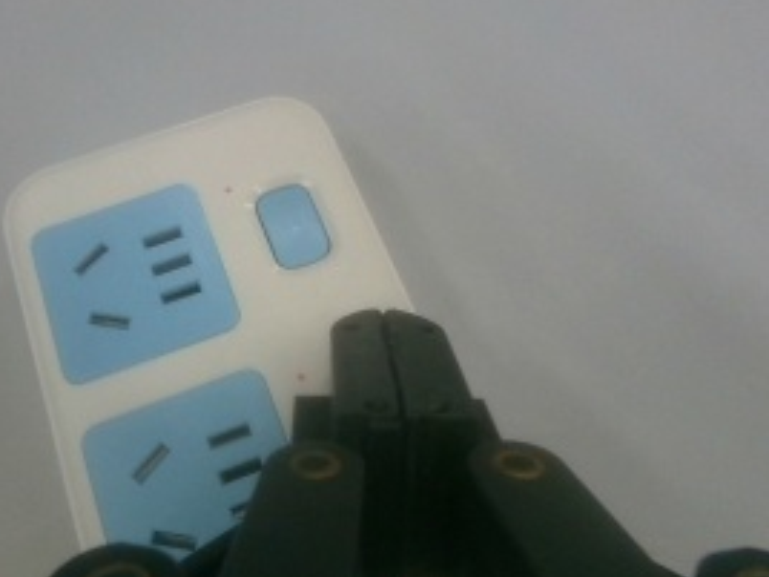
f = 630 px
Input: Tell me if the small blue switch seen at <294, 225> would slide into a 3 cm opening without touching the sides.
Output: Yes
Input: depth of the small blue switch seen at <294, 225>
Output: About 12.6 cm
